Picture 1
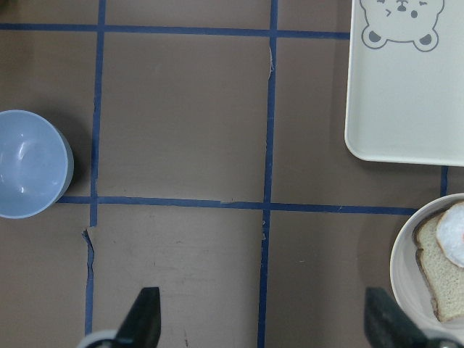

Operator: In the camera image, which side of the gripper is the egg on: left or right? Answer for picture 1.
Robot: Right
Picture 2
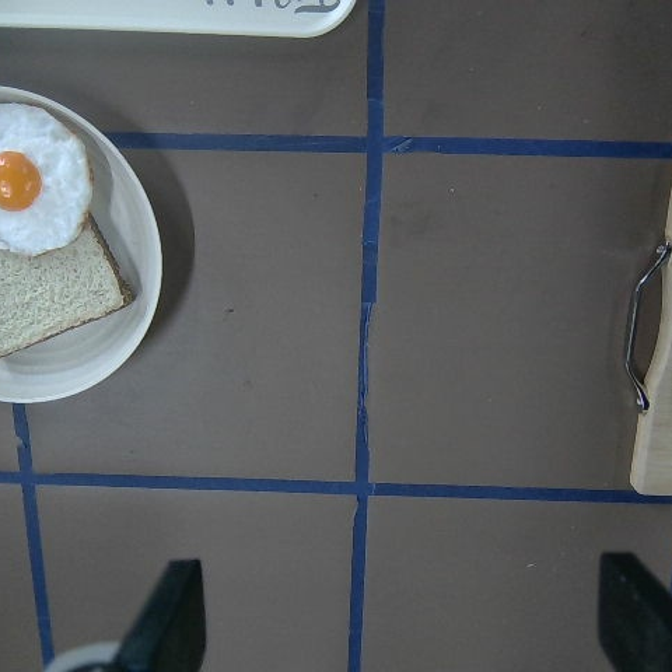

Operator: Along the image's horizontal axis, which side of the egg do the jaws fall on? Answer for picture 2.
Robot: Right
